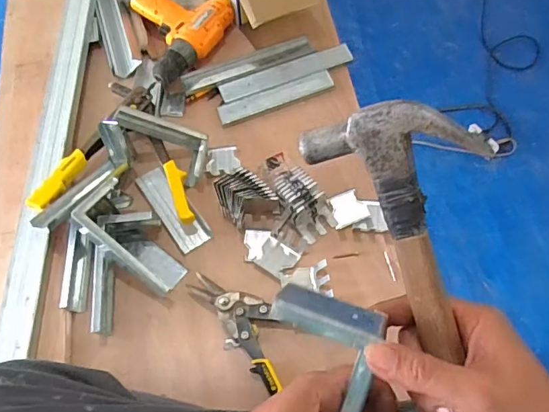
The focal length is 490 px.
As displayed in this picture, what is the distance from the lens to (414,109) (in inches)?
10.74

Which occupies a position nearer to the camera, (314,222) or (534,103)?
(314,222)

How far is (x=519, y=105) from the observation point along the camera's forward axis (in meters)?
1.627

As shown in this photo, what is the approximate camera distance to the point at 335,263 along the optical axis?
0.668 meters

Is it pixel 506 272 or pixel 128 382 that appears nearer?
pixel 128 382

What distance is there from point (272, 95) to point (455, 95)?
115.7cm

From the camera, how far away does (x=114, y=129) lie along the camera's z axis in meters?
0.726

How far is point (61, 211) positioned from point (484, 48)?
159.0cm

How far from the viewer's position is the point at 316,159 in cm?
30.8

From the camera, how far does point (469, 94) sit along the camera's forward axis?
66.96 inches

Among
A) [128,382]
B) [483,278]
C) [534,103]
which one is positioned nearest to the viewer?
[128,382]

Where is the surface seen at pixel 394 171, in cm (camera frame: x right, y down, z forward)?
(7.2, -2.1, 28.9)

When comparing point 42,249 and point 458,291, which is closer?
point 42,249

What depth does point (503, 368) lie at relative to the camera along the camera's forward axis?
0.914 feet

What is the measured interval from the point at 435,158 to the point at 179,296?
3.784 feet

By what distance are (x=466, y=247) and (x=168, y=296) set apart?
1.084 metres

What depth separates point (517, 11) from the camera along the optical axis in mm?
1742

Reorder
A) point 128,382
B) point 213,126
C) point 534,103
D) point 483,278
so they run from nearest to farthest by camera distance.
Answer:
point 128,382 < point 213,126 < point 483,278 < point 534,103

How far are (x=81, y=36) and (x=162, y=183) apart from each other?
1.039 feet

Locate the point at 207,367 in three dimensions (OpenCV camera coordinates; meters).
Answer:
(-0.086, 0.207, 0.620)

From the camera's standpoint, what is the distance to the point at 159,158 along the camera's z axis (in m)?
0.752

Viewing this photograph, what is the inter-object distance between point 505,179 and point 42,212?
137.3 centimetres

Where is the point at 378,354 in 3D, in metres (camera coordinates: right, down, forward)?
(0.062, 0.088, 0.288)
